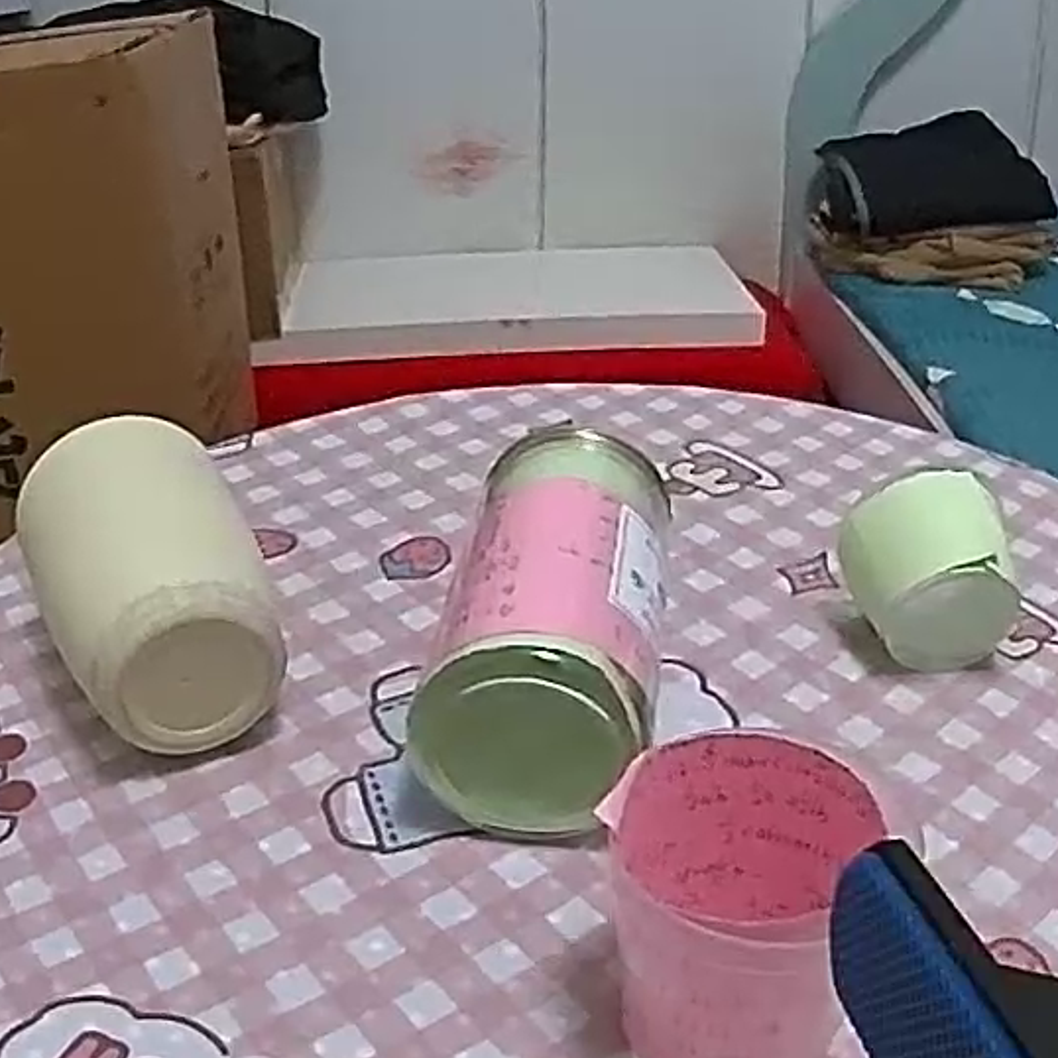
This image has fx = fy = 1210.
With the cardboard box at (16, 297) as reference, answer right or left: where is the pink-labelled jar at (545, 632) in the image? Answer: Right
Which side of the cream cup at (150, 614) is the small green cup at (929, 565) on in the image, left or right? Answer: Right
To get the cardboard box at (16, 297) over to the small green cup at (929, 565), would it have to move closer to the camera or farther from the camera? Answer: Closer
Is the 0.1 meters finger gap wide enough to fit the cream cup at (150, 614)? (yes/no) Answer: Yes
Would a robot that picked up the cardboard box at (16, 297) and carried it to the pink-labelled jar at (545, 632) need to move it farther from the camera or closer to the camera? Answer: Closer
